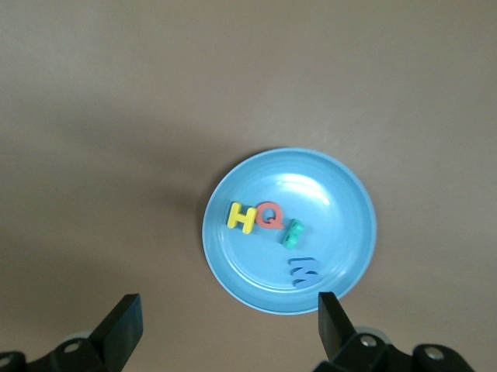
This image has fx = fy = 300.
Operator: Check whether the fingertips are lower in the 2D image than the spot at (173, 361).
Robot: no
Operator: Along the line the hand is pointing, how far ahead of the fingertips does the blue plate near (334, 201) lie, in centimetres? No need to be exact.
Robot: roughly 20 cm
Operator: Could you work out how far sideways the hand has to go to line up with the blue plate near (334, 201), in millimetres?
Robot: right 112 mm
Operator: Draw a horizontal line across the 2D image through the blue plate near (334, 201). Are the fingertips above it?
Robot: no
